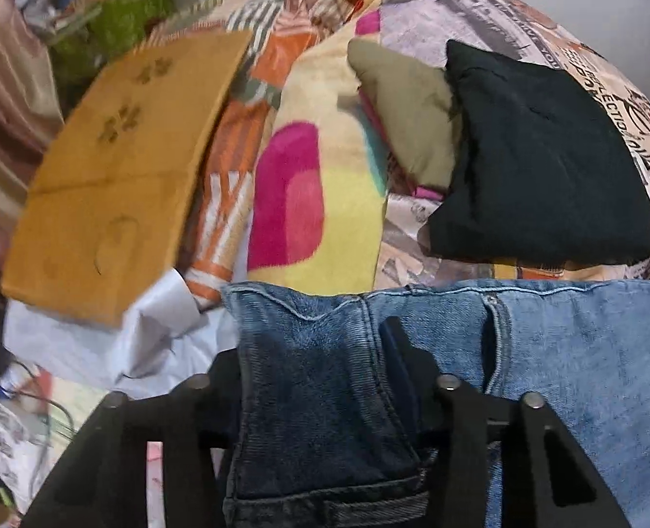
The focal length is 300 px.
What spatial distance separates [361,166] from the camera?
22.7 centimetres

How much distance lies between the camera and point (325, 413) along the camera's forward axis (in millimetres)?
104

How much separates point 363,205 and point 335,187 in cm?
2.6

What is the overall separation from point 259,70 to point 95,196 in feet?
1.271

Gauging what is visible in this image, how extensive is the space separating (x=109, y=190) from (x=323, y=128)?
0.835ft

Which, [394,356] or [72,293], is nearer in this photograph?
[394,356]

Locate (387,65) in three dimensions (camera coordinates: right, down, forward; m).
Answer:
(0.054, -0.171, 0.214)

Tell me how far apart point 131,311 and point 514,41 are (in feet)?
1.953

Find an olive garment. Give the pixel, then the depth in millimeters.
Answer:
(410, 116), 200 millimeters

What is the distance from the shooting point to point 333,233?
204 mm

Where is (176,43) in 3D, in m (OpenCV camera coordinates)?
(-0.288, -0.422, 0.405)

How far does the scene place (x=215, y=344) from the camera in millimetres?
249

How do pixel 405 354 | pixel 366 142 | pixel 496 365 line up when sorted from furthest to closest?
pixel 366 142
pixel 496 365
pixel 405 354

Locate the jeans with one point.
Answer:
[589,365]

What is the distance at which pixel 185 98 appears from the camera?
0.327 m

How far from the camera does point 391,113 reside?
20.0 cm

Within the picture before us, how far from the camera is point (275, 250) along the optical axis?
20.1cm

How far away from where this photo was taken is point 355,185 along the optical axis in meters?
0.219

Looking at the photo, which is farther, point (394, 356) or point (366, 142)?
point (366, 142)
